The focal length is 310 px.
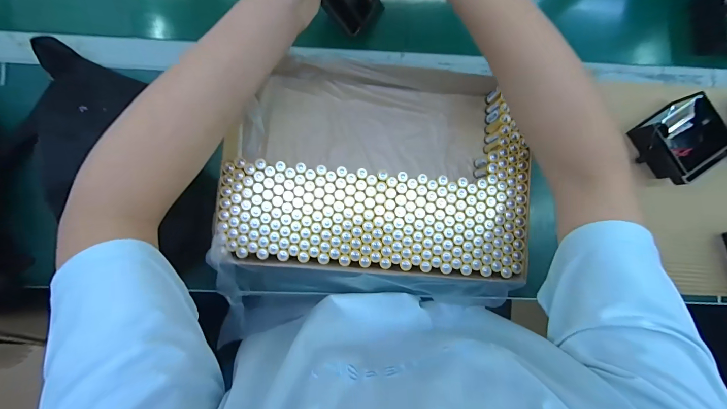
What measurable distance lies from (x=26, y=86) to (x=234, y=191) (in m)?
0.36

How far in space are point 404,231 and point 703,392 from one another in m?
0.26

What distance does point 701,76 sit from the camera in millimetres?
447

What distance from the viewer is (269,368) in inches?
10.44

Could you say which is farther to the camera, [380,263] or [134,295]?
[380,263]

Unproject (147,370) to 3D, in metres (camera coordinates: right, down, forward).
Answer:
(-0.136, 0.104, 0.193)

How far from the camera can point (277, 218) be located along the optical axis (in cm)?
36.9

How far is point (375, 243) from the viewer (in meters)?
0.37

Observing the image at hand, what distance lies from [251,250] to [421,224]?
0.21 meters

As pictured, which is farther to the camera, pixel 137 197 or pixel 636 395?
pixel 137 197

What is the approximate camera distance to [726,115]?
17.23 inches

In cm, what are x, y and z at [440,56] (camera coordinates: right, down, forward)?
(10.7, -20.5, 42.4)

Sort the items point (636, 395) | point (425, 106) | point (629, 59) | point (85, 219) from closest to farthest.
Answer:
point (636, 395)
point (85, 219)
point (425, 106)
point (629, 59)

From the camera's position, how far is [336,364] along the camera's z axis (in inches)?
11.20

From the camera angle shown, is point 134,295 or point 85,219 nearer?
point 134,295

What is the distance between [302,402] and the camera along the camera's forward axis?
0.23 meters

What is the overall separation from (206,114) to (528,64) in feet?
1.01

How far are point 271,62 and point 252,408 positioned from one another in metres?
0.30

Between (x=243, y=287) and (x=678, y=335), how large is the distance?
16.79 inches

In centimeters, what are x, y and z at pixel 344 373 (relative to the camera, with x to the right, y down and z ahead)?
(-1.7, 15.1, 27.4)

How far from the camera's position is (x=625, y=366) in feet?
0.73

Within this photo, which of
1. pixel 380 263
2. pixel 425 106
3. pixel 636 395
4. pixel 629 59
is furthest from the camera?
pixel 629 59

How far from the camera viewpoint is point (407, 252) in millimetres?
372
